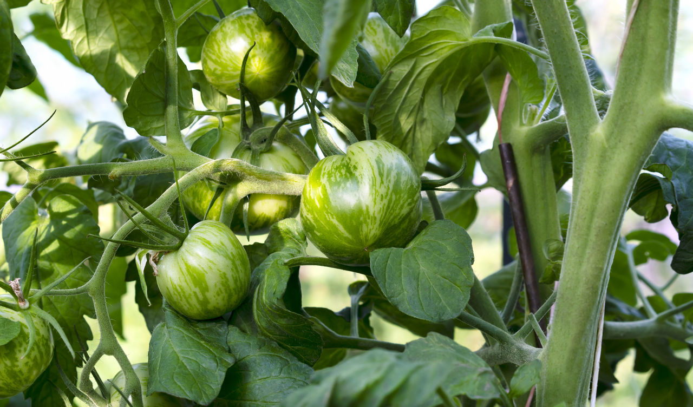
Question: Guess how far the green leaf near (428,82) is from the lens. Tell me briefly.
Answer: Roughly 478 mm from the viewpoint.

Question: Give the depth of the green tomato near (361,202) relative to the camera. Answer in a sentence.
Answer: It's 379 mm away.

Question: i need the depth for the surface at (369,183)
Tell me briefly.
Answer: Somewhere near 380 mm.

Question: Does the surface at (306,1) lie beyond 200 mm of the camera?
Answer: Yes

